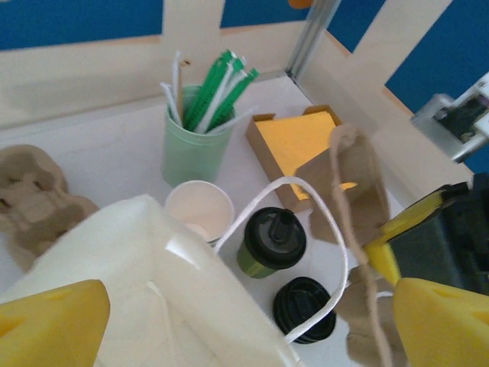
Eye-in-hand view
> How wide is the black lid at (x=273, y=231), so I know how far to open the claw?
Around 8.1 cm, I'd say.
> Next, the distance between the cup at (x=199, y=204) and the black lid at (x=273, y=231).
I'd say 10.5 cm.
> Estimate depth: the cup at (x=199, y=204).
Roughly 40.3 cm.
